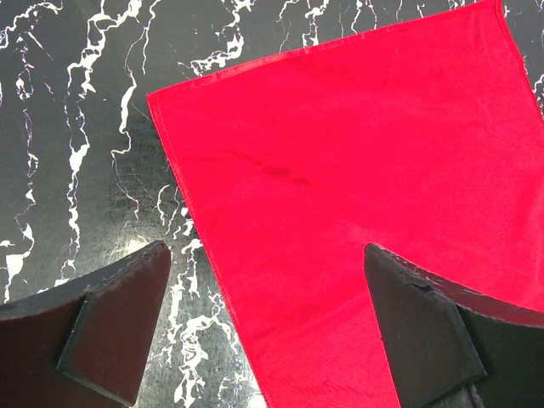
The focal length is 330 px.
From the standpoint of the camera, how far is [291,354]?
0.344 meters

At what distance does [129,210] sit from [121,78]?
13.1cm

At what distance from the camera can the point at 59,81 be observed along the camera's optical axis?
0.312 metres

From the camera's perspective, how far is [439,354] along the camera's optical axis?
0.282ft

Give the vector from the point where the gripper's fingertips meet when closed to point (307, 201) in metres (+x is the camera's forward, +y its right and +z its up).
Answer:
(0.208, 0.038, 0.025)

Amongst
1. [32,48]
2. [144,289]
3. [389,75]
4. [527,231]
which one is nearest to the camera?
[144,289]

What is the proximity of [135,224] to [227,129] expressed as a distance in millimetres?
132

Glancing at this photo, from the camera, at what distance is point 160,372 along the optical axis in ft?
1.037

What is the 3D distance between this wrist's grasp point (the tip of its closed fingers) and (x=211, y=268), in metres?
0.198

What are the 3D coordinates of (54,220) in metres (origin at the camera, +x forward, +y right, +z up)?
(0.304, -0.202, -0.012)

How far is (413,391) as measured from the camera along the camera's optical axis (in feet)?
0.330

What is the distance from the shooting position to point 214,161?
33.8 cm

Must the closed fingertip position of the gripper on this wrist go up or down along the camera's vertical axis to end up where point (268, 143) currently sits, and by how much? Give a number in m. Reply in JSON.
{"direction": "up", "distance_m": 0.087}

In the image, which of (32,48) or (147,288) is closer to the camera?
(147,288)

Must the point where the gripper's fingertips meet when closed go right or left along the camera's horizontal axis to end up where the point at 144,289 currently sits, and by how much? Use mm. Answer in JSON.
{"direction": "left", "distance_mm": 44}

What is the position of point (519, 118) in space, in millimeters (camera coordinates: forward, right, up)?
(428, 322, 116)

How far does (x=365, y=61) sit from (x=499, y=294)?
1.072 feet

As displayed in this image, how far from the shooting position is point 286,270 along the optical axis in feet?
1.142

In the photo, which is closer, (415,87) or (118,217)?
(118,217)

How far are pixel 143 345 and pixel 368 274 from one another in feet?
0.311

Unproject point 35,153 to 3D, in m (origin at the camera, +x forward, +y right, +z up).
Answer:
(0.304, -0.221, 0.050)

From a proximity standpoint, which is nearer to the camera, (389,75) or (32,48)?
(32,48)

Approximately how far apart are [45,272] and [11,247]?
36mm

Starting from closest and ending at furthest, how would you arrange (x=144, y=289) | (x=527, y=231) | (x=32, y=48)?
(x=144, y=289)
(x=32, y=48)
(x=527, y=231)

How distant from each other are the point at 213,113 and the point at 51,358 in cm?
30.2

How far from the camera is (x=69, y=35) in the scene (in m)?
0.317

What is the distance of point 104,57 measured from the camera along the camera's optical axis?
323mm
